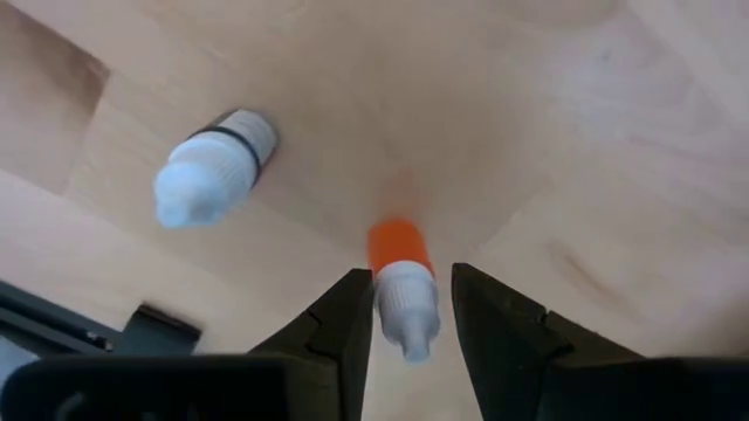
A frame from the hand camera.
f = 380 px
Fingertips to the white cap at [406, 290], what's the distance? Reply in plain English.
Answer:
1.4 cm.
